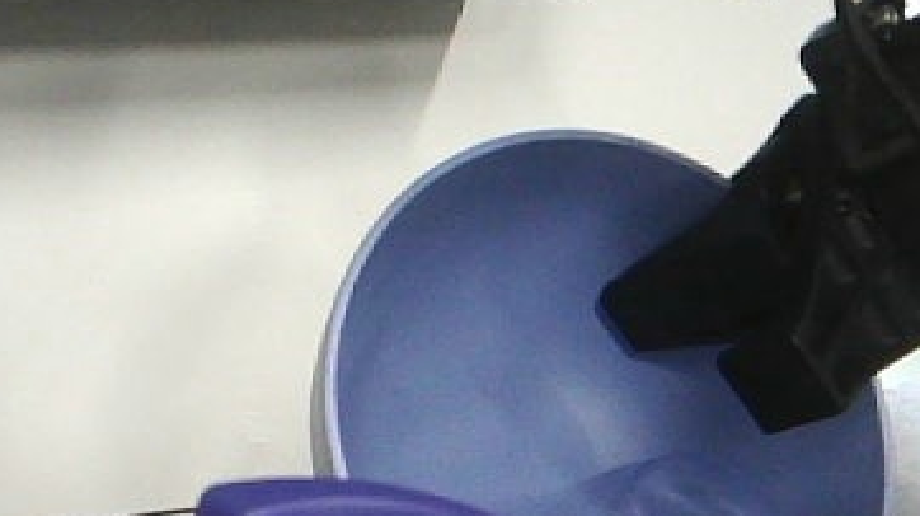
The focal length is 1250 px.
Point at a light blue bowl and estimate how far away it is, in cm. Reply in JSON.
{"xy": [479, 382], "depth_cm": 36.2}
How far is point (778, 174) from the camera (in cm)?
31.6
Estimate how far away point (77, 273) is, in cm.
48.7
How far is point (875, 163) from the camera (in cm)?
27.9
